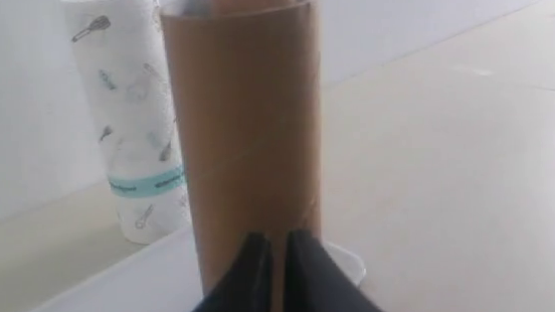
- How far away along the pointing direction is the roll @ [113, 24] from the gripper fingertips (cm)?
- About 32.4 cm, forward only.
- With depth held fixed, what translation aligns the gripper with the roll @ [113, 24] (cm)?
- Go 13.8 cm left and 3.0 cm up.
